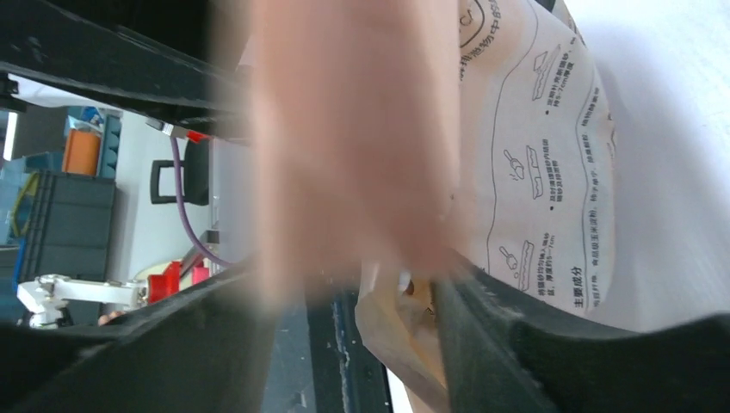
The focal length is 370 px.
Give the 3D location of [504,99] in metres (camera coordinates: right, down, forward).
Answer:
(0.063, -0.047, 0.164)

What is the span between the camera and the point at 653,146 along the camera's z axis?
8.13 inches

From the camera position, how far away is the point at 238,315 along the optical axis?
9.6 cm

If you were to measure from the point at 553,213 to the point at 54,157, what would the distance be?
8.668 ft

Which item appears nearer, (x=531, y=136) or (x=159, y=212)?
(x=531, y=136)

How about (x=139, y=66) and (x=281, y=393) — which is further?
(x=281, y=393)

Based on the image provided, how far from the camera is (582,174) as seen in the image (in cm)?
17.8

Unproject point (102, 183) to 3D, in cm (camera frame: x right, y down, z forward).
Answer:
(-149.7, -12.2, 211.6)

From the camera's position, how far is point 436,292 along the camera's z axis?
0.13m

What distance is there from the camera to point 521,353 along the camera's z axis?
0.07 meters

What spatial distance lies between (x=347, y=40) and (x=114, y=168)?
265.3cm

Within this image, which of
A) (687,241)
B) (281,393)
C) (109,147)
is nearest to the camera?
(687,241)

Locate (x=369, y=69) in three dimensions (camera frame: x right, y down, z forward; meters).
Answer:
(0.002, -0.037, 0.102)

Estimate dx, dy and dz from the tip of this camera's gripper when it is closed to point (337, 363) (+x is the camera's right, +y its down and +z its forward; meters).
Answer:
(-0.025, 0.162, 0.272)

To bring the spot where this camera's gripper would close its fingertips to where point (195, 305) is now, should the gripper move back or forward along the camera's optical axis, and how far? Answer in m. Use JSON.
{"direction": "back", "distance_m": 0.068}

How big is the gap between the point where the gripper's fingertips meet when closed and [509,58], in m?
0.11

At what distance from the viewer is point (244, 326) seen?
0.330ft

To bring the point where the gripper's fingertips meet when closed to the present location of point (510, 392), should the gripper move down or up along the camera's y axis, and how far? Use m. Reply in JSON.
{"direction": "down", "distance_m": 0.019}

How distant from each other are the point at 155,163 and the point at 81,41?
1.52m

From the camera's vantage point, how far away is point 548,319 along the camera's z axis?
0.243ft

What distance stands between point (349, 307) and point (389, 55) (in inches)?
13.77

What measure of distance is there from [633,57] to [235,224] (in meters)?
0.71

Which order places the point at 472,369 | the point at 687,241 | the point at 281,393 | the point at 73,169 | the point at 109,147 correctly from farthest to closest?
the point at 109,147 > the point at 73,169 > the point at 281,393 > the point at 687,241 > the point at 472,369

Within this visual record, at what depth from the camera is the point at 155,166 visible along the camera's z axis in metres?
1.43

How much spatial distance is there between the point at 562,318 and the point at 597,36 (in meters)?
0.24

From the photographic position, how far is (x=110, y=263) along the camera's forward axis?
1.99m

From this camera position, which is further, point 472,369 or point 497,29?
point 497,29
